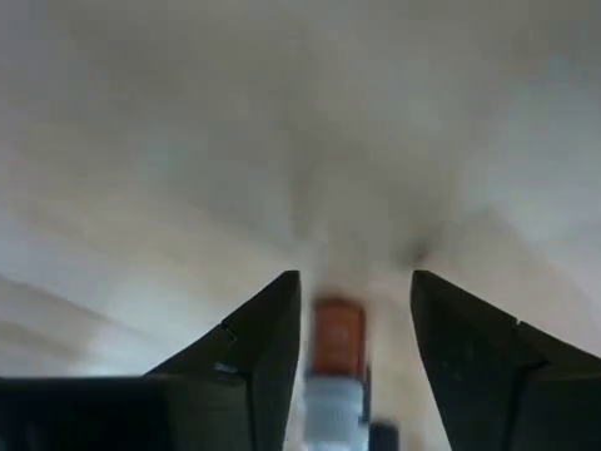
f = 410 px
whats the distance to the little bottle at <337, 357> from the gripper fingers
approximately 2.2 centimeters

